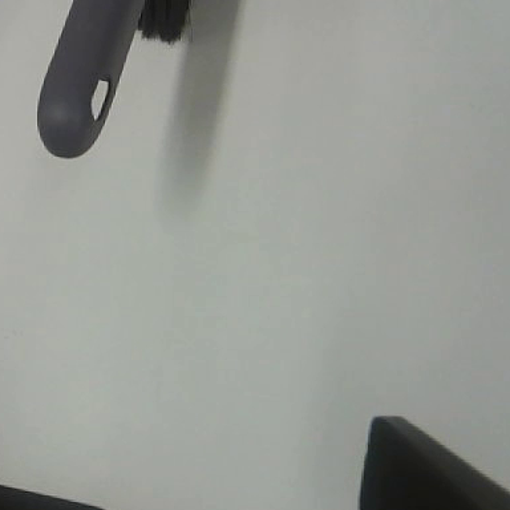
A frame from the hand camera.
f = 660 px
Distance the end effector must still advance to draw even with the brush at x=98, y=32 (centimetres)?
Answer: 22.1 centimetres
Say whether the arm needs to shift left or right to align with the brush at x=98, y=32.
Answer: left
